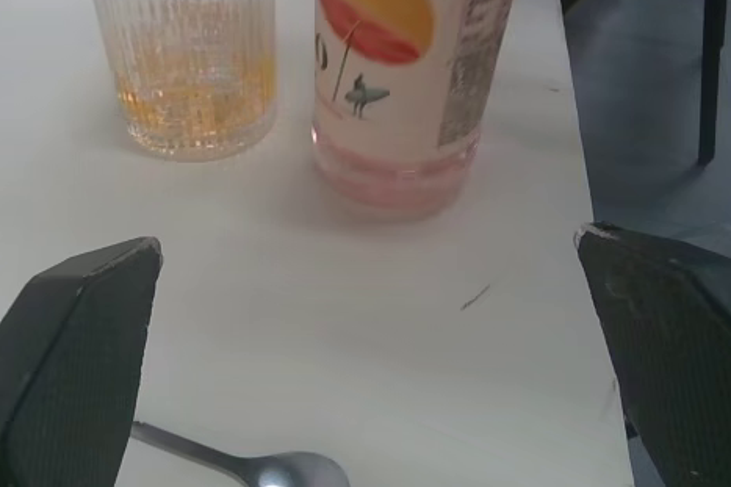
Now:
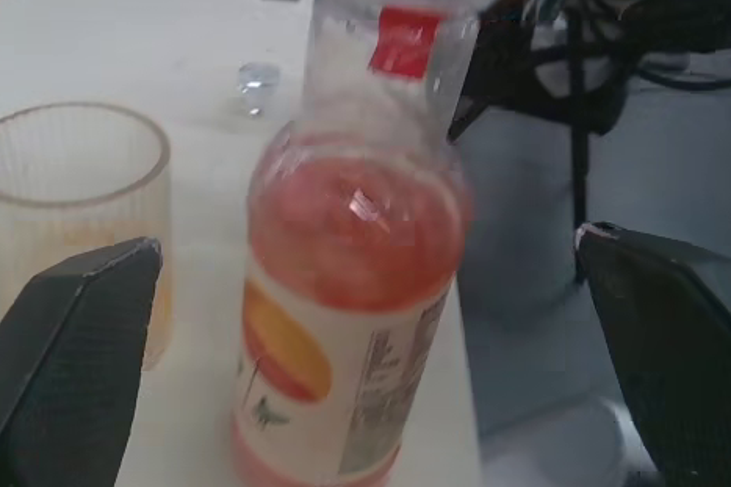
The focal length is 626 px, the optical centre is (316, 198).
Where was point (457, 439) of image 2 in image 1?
[567, 205]
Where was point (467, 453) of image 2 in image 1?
[577, 217]
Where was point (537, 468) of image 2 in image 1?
hidden
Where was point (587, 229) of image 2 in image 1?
on the gripper
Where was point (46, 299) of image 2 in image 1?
on the gripper
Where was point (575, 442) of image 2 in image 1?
hidden
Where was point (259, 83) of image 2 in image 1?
out of view
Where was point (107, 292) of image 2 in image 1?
on the gripper
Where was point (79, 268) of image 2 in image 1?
on the gripper
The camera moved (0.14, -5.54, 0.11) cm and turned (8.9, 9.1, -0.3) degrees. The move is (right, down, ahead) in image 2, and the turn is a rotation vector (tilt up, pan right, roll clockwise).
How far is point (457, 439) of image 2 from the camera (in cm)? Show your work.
Match in image 1: (567, 205)
Lens distortion: small
With the camera's turn undone = (567, 205) rotated by (-8.9, -9.1, 0.3) degrees = (460, 302)
Parallax in y = 302 - 439 = -137 px
Pixels from centre = 302 - 198 = 104 px
Depth = (focal length * move down - pixels from centre * move ahead) / parallax = (626 * (-5.54) - 104 * 0.11) / (-137) = (-3468.04 - 11.44) / (-137) = -3479.48 / (-137) = 25.4 cm
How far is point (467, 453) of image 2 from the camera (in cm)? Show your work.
Match in image 1: (577, 217)
Lens distortion: small
With the camera's turn undone = (577, 217) rotated by (-8.9, -9.1, 0.3) degrees = (469, 313)
Parallax in y = 313 - 453 = -140 px
Pixels from centre = 313 - 198 = 115 px
Depth = (focal length * move down - pixels from centre * move ahead) / parallax = (626 * (-5.54) - 115 * 0.11) / (-140) = (-3468.04 - 12.65) / (-140) = -3480.69 / (-140) = 24.9 cm
